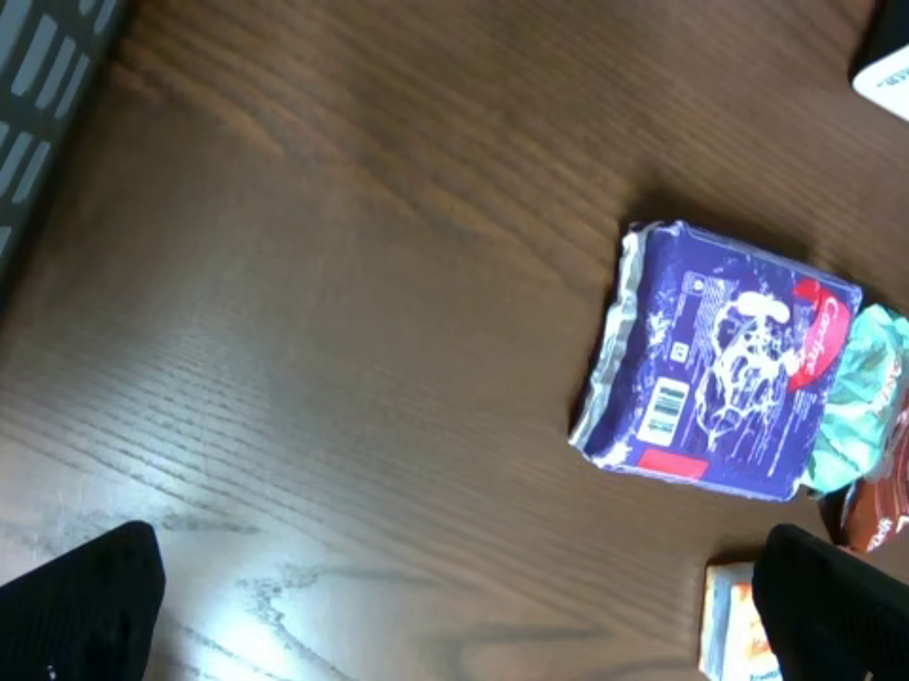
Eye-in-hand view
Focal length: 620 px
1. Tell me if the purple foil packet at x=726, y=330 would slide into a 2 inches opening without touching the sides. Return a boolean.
false
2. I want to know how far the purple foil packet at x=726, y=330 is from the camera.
around 11.9 inches
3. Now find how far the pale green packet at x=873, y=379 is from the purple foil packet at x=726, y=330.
around 4.7 inches
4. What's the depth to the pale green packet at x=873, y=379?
around 13.7 inches
